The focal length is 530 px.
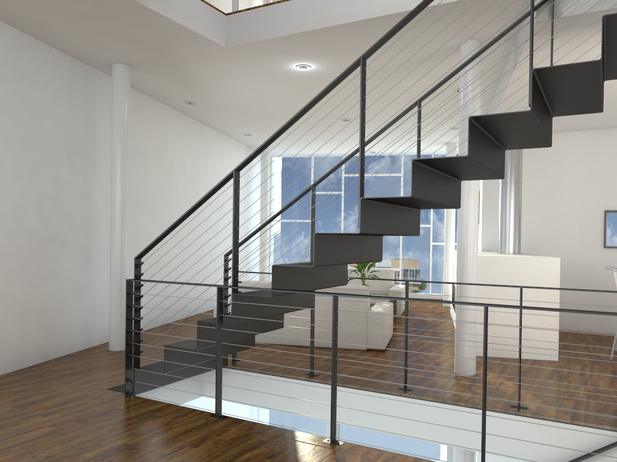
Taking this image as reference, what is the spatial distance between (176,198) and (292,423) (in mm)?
5015

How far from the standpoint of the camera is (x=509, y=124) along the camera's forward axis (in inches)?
94.4

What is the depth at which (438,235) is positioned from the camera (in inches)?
350

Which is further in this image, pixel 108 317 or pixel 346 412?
pixel 108 317

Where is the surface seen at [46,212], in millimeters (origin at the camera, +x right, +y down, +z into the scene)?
(-1988, -246, 4055)

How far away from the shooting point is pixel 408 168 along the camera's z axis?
8987mm

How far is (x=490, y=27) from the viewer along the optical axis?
3.59m

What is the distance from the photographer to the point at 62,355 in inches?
168

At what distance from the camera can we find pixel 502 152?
9.84 ft

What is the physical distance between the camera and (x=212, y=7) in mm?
3895

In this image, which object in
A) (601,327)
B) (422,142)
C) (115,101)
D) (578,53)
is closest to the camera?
(578,53)

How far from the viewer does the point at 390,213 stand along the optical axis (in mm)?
2849

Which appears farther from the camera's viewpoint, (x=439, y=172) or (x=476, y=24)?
(x=476, y=24)

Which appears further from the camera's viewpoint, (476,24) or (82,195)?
(82,195)

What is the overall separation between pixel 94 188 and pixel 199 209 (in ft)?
7.00

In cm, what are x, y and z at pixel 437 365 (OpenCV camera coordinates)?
(100, 93, 413)

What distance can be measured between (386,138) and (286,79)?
3004 mm

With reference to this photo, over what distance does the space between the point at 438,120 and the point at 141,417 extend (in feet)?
16.1

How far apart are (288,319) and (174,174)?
2334 millimetres

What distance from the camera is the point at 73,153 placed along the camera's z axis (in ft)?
14.2

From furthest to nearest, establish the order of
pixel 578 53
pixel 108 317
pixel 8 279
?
pixel 108 317, pixel 8 279, pixel 578 53

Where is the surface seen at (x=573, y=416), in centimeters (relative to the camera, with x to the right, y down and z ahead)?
(147, 95, 297)

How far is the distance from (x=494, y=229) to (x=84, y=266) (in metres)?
4.47
